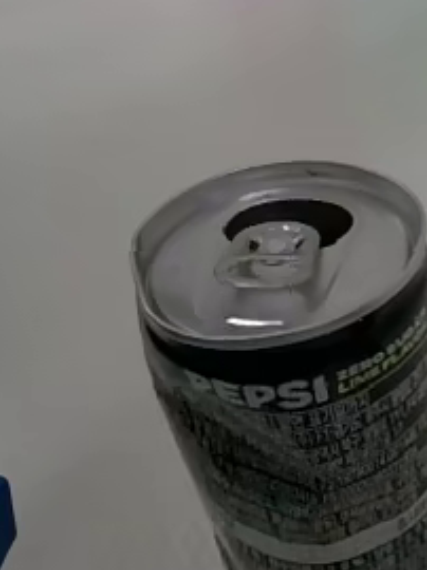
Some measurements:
From where this photo was taken, how far away is the surface at (400, 372)? Measure in cm. Answer in a sentence.
Its depth is about 13.5 centimetres.

Out of the surface at (282, 281) and the surface at (60, 478), which is closer in? Answer in a sentence.
The surface at (282, 281) sits closer.

Roughly how far is the surface at (417, 334) from the surface at (60, 478) in the actual scene? Measure in cm. Tell me briefly.
Roughly 14.8 centimetres in a straight line.

How do the surface at (413, 5) and the surface at (417, 334) compare, which is closer to the camera? Tell me briefly.
The surface at (417, 334), I think.

Could you check which is nearer to the camera, the surface at (362, 5) or the surface at (26, 176)? Answer in a sentence.
Pretty sure it's the surface at (26, 176).

Report the point-to-point distance between the surface at (413, 5) and the surface at (400, 372). Measure in cm. Tell me briefly.
Close to 42.7 centimetres.

